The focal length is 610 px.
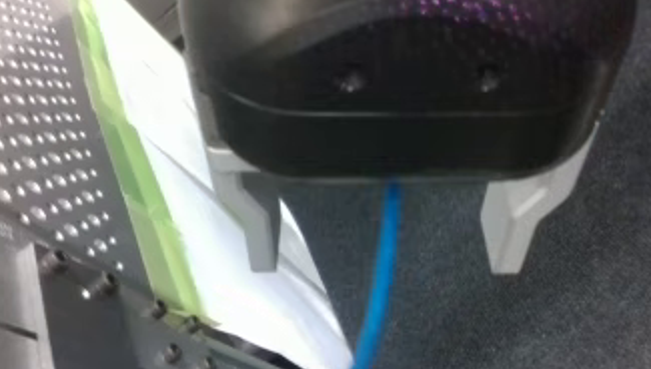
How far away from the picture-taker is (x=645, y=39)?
69.5cm

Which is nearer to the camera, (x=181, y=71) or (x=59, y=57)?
(x=59, y=57)

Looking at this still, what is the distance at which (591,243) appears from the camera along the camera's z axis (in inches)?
23.52

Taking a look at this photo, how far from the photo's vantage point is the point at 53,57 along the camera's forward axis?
1.510 ft

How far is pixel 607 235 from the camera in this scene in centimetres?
59.3

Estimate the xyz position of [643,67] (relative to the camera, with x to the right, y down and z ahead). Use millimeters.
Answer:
(351, -129, 675)

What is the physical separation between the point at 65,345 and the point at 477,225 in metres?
0.535

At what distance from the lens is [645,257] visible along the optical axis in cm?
56.4

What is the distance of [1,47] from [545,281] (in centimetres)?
50.4

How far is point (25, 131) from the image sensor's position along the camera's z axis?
345 millimetres

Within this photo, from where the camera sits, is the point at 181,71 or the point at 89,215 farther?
the point at 181,71

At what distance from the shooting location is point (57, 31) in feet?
1.663

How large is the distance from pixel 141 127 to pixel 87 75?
5.9cm

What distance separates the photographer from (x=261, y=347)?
426mm

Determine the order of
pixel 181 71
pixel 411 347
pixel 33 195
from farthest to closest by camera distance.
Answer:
1. pixel 181 71
2. pixel 411 347
3. pixel 33 195

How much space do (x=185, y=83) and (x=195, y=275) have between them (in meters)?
0.521

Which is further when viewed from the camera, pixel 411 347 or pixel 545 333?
pixel 411 347

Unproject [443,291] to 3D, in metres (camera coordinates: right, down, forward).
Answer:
(0.131, 0.119, 0.664)

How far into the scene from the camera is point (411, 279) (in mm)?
700

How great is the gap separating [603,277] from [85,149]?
0.468 m

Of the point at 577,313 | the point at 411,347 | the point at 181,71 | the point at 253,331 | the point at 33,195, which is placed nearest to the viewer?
the point at 33,195

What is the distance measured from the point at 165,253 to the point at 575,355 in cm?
38.5

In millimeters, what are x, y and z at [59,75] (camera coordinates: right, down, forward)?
(-190, -78, 448)
